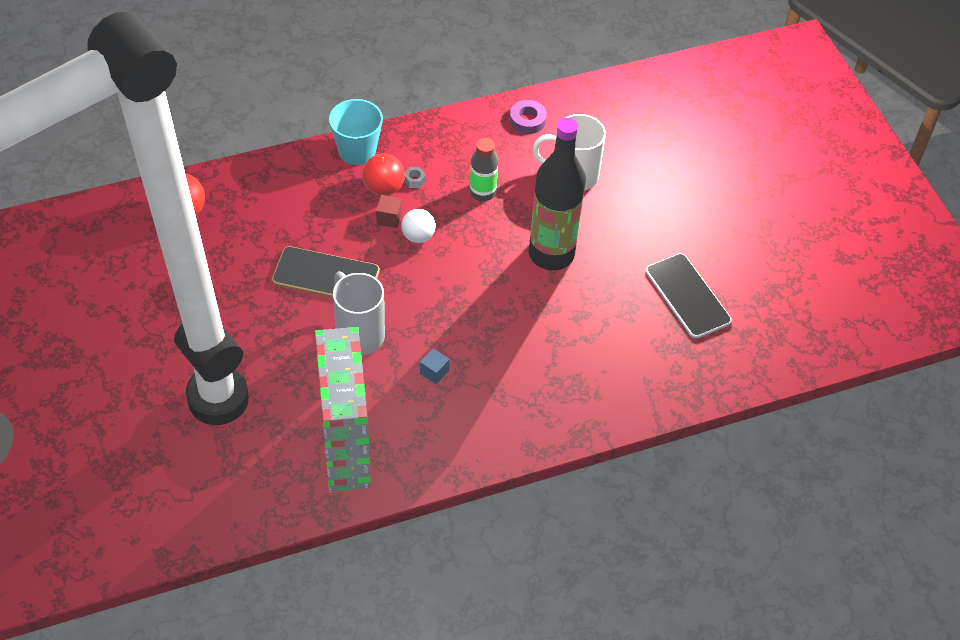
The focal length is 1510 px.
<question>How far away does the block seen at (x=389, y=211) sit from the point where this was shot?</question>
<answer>2.45 m.</answer>
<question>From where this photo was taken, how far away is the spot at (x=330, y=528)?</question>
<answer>2.15 m.</answer>
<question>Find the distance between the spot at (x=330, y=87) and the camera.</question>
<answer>3.65 m.</answer>
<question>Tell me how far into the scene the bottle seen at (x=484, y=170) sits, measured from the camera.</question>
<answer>2.45 m.</answer>
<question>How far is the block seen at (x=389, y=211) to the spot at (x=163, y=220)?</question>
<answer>0.63 m.</answer>
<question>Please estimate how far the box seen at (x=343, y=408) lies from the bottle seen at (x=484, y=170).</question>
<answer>0.58 m.</answer>
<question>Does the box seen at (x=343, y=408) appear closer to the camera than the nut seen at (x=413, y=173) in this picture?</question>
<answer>Yes.</answer>
